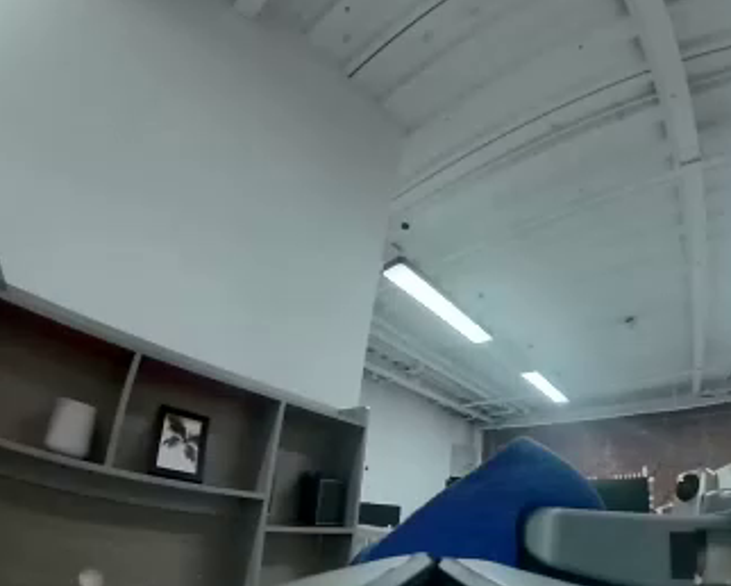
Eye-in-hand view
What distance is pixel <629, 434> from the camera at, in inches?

150.0 inches

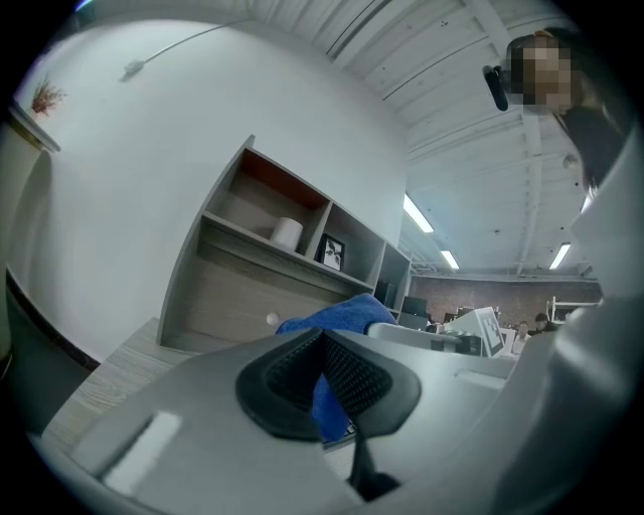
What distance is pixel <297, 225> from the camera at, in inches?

17.9 inches

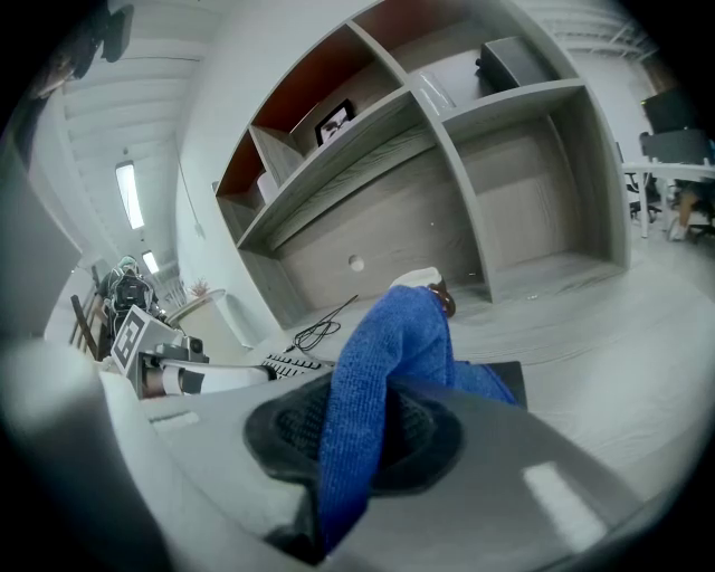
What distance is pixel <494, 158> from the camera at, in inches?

8.7 inches

